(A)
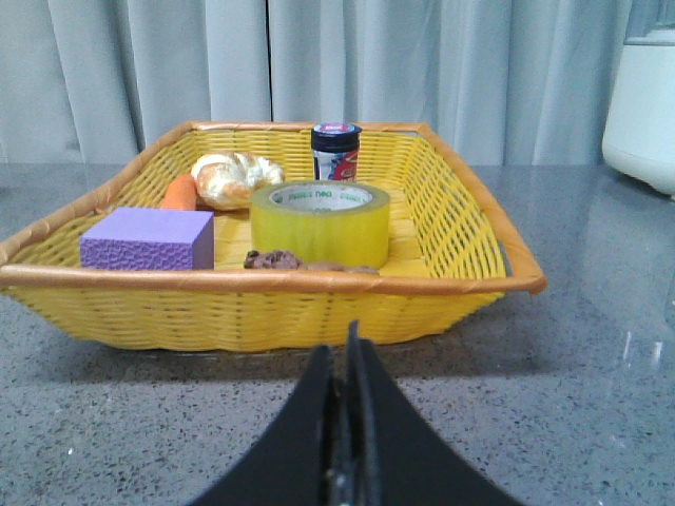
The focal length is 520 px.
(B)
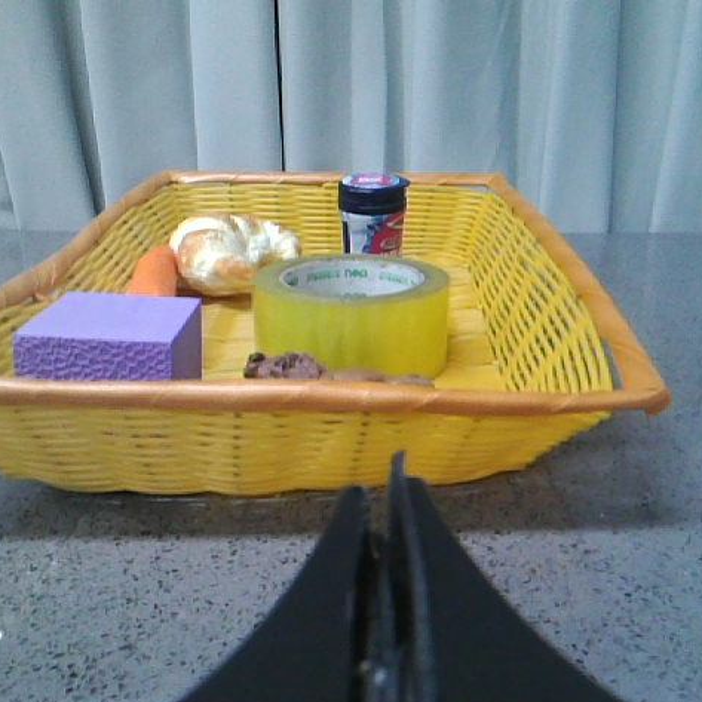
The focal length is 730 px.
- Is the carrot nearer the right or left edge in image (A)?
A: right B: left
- B: left
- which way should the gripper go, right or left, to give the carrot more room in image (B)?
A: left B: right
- B: right
